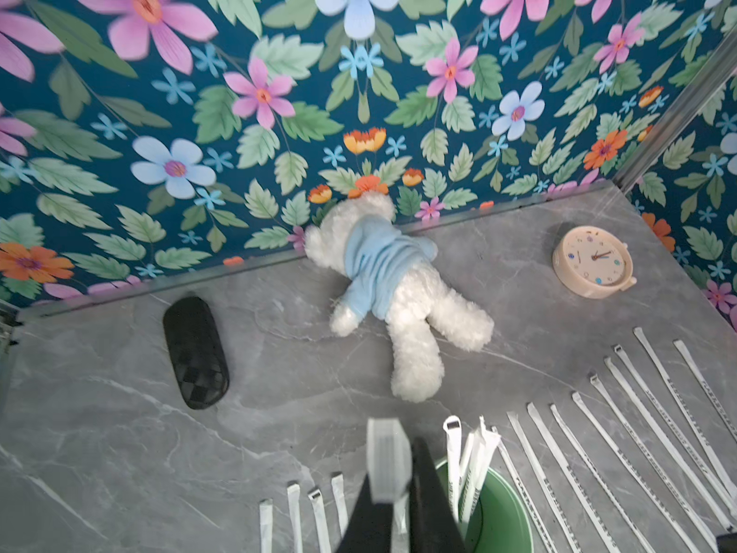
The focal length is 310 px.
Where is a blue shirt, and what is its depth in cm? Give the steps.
Pixel: (382, 254)
Opposite edges: (344, 302), (401, 233)
Apparent size = √((401 - 344)² + (302 - 233)²) = 89 px
True size ≈ 12.4 cm
Depth = focal length × true size / apparent size = 310 × 12.4 / 89 = 43.2 cm
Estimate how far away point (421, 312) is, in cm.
43.0
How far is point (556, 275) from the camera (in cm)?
56.9
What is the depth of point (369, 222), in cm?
44.0
